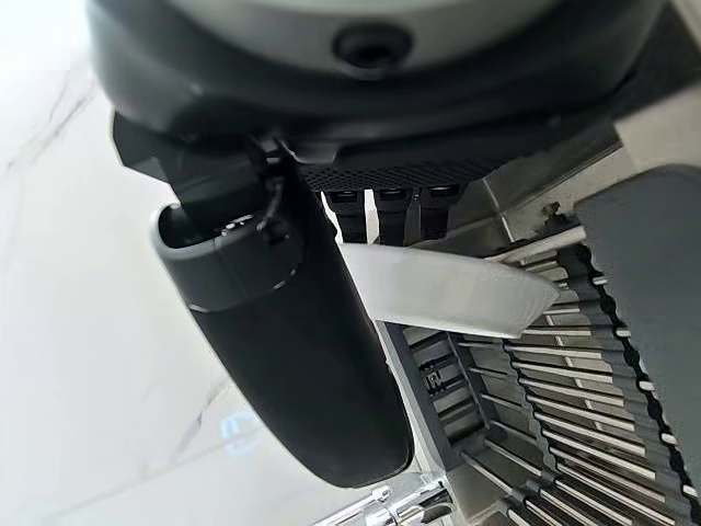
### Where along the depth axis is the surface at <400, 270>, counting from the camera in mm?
~162 mm

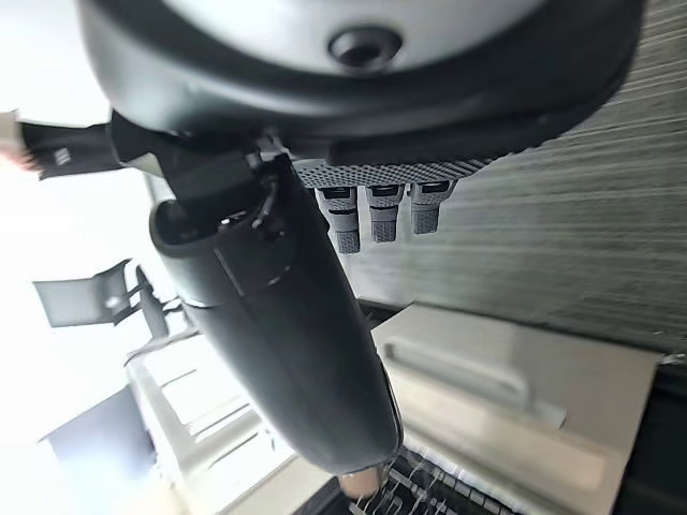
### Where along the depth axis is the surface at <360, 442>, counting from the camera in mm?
~93 mm

